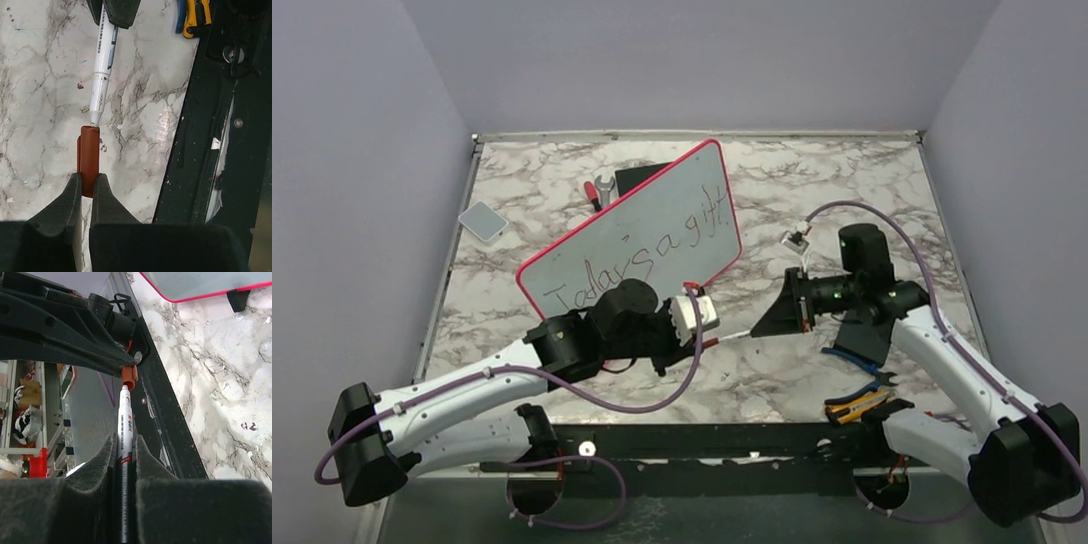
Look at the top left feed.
Prompt: Report the longest visible dimension of the red marker cap at column 88, row 154. [cm] Round it.
Response: Approximately 4 cm.

